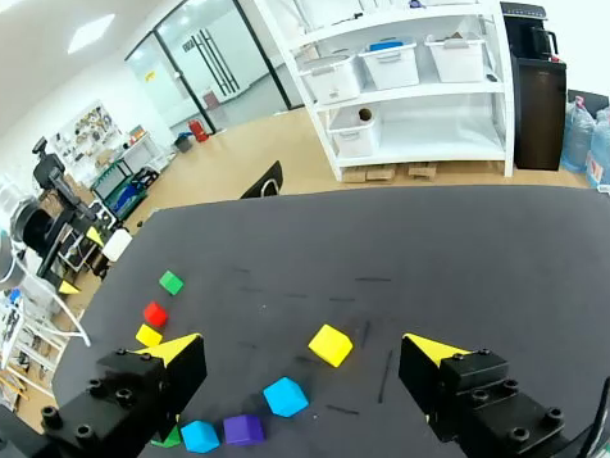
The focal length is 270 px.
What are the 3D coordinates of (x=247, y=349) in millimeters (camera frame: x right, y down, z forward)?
(-74, 154, 319)

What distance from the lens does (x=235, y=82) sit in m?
3.601

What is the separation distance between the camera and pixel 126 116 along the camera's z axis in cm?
381.3

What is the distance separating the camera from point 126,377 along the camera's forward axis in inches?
2.25

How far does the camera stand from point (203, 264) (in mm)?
487

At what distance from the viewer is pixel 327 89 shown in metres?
1.306

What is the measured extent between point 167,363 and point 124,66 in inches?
225.35

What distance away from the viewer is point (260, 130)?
3378mm

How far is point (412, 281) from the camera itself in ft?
0.975

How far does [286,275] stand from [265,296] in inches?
1.70

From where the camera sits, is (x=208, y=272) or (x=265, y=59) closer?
(x=208, y=272)

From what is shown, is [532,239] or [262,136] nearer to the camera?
[532,239]

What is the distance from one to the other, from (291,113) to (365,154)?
2.177 metres

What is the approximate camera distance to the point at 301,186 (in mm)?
1976

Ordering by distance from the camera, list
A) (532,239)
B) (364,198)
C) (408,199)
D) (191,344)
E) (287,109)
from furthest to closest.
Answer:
(287,109) > (364,198) > (408,199) > (532,239) > (191,344)

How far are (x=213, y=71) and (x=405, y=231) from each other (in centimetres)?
429.7

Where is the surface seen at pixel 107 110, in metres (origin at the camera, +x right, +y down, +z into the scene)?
(-3.463, -2.120, 3.466)

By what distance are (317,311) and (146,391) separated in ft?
0.905

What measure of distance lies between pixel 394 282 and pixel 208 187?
271.8 cm

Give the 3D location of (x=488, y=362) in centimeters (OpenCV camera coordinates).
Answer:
(5.5, 3.9, 6.0)

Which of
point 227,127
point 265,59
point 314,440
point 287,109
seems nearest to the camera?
point 314,440

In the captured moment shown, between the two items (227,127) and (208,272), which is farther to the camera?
(227,127)

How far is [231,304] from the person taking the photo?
38.6 centimetres
